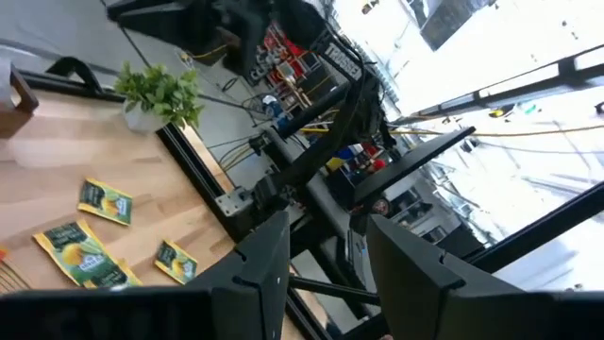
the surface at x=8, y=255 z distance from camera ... 31.5 cm
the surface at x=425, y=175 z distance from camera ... 403.3 cm
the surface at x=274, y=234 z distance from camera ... 8.4 cm
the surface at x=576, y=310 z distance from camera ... 3.6 cm
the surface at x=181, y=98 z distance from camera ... 56.9 cm
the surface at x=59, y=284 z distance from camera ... 34.0 cm
